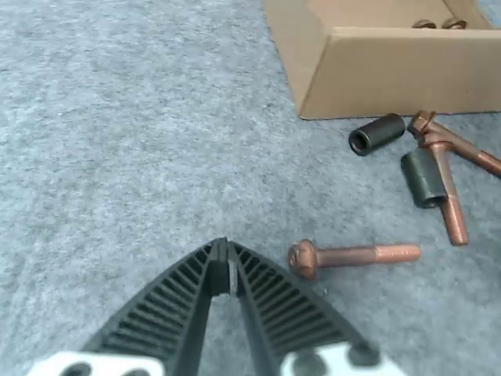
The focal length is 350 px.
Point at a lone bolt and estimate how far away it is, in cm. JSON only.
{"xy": [352, 257], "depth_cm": 18.5}
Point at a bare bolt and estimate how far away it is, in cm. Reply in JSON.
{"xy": [466, 153], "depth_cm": 23.9}
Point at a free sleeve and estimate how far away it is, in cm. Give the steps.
Pixel: (377, 133)
Edge pixels: (351, 147), (403, 120)
Apparent span = sqrt((403 - 351)^2 + (147 - 120)^2) = 59 px
Physical span: about 3.9 cm
Distance = focal length * physical span / apparent span = 350 * 3.9 / 59 = 23.1 cm
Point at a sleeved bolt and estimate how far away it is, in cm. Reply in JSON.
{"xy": [429, 178], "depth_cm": 21.2}
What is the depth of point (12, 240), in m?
0.174
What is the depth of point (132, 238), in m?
0.183
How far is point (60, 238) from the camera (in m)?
0.178
